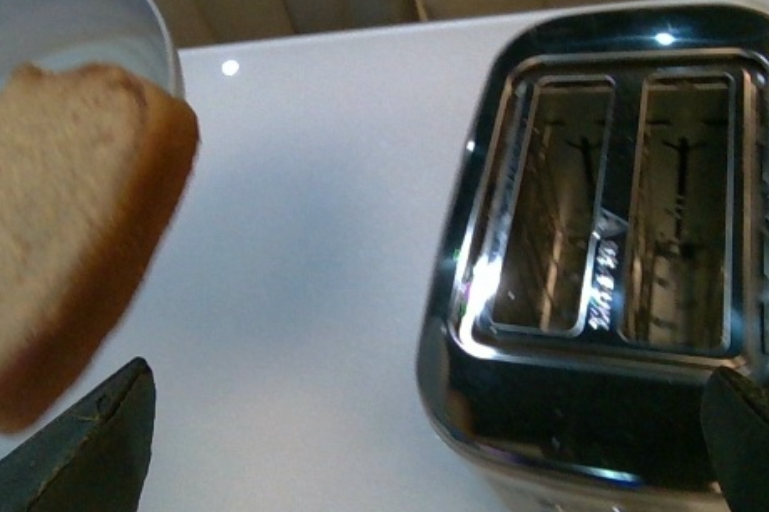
[request] If the picture stays fixed, which way must the frame move to put the bread located at (22, 266) in the centre, left or right?
[reply] left
[request] If a zoomed-in crop is centered on the bread located at (22, 266) and I want it on the toaster located at (631, 246) instead, which way do I slide the crop, right or left?
[reply] right
[request] If depth keying removed only the more distant of the toaster located at (631, 246) and the bread located at (22, 266), would the bread located at (22, 266) stay in the picture?
[reply] yes
